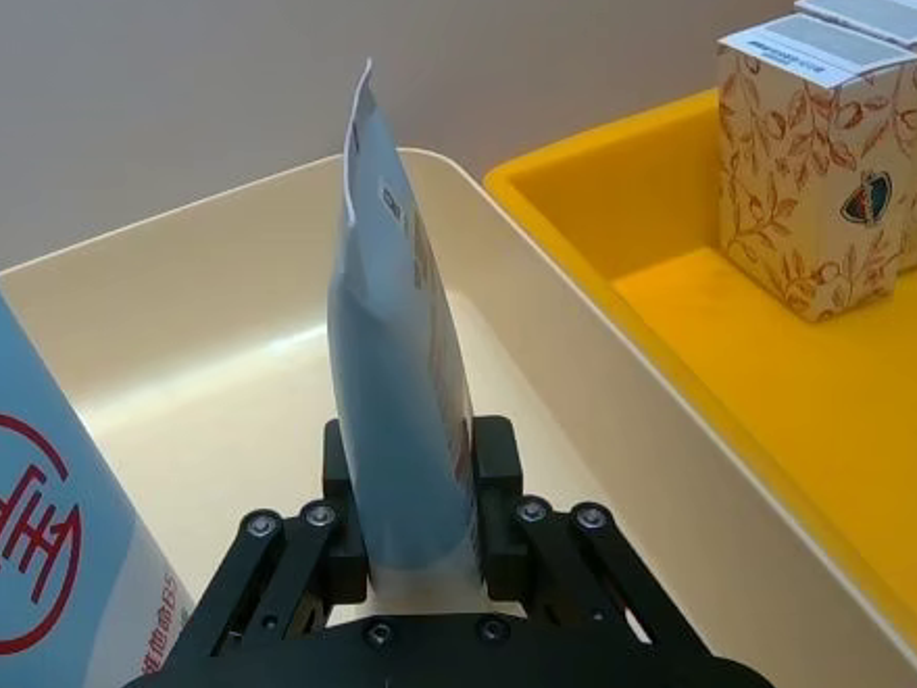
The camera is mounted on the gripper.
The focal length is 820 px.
[request] Hey, how wide's the whitish floral carton seen at (807, 86)?
[a] 9.6 cm
[b] 4.4 cm
[c] 6.5 cm
[reply] [c]
[request] How long is the whitish floral carton seen at (807, 86) in actual size?
[a] 10.6 cm
[b] 6.4 cm
[reply] [a]
